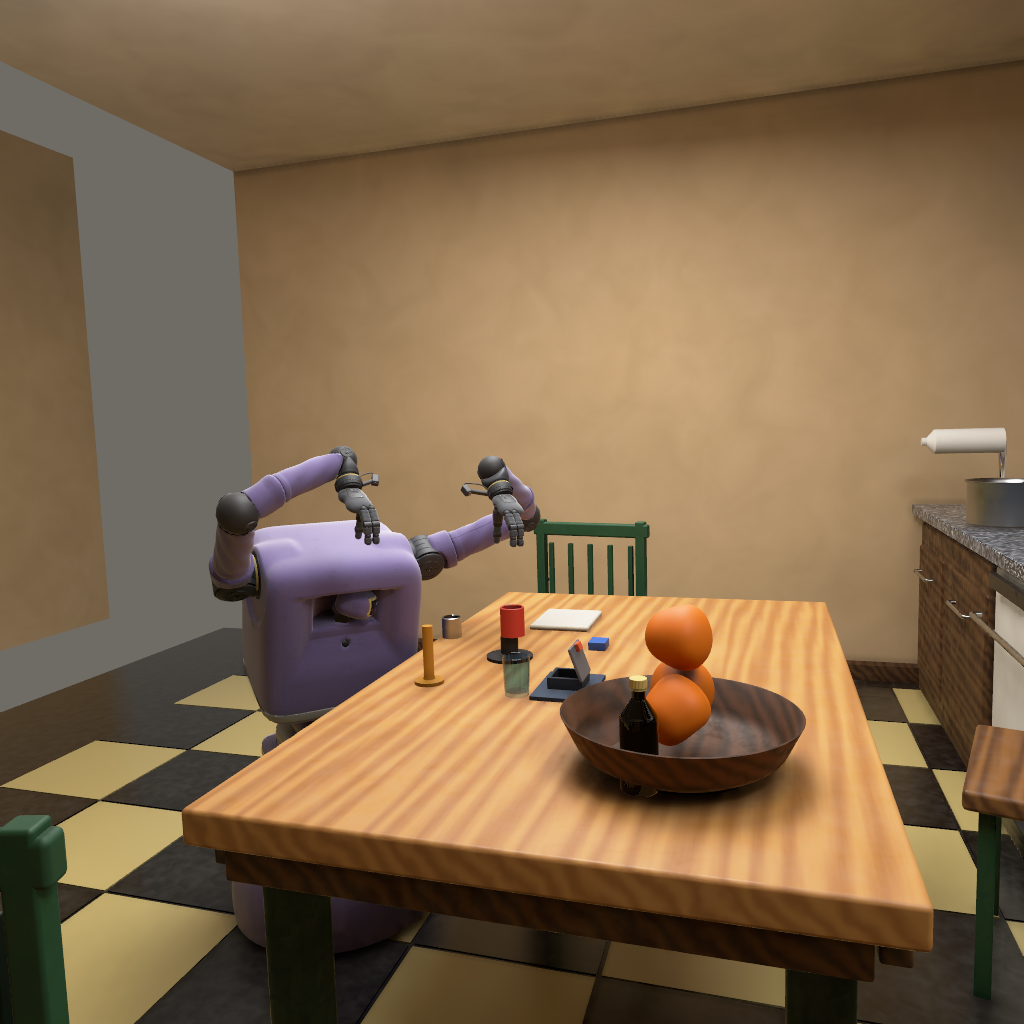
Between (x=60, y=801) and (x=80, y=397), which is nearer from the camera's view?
(x=60, y=801)

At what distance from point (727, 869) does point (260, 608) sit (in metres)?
1.373

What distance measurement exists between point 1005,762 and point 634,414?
283.4 centimetres

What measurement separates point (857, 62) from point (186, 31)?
2975 millimetres

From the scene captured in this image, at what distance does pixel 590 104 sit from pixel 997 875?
3777mm

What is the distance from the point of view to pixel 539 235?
456.2cm

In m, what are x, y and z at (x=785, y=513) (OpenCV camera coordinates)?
(1.456, 0.008, 4.332)

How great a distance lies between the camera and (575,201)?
14.713 feet

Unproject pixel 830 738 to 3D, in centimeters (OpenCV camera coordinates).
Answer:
(57.0, 40.5, 145.7)

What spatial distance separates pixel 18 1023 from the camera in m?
0.750

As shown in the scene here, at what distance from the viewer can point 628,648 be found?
208.7 centimetres

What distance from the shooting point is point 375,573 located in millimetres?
2057

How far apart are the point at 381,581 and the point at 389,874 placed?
0.980 metres

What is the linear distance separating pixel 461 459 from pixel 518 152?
175.4cm

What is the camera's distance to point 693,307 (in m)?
4.360

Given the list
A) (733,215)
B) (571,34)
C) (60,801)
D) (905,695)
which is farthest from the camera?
(733,215)

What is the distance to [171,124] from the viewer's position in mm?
4292

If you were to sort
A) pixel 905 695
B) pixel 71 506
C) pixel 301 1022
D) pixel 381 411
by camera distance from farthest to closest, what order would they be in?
1. pixel 71 506
2. pixel 381 411
3. pixel 905 695
4. pixel 301 1022

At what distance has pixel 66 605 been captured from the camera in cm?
585.3

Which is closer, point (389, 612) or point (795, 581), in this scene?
point (389, 612)

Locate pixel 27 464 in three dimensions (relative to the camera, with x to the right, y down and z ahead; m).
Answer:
(-3.298, -0.323, 5.540)

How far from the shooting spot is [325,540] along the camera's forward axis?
2.147 metres

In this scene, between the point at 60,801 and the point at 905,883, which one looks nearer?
the point at 905,883
